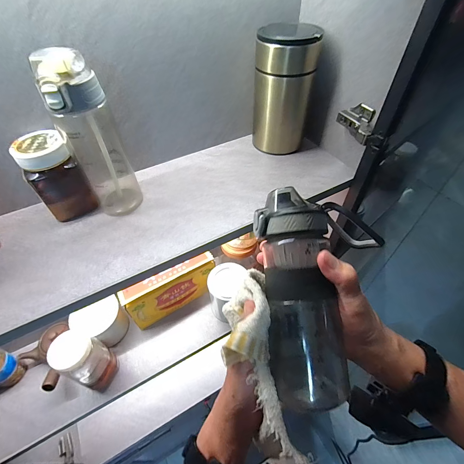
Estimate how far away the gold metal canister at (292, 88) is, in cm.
47.4
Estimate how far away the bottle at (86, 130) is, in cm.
35.9
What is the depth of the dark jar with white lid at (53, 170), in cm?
38.7
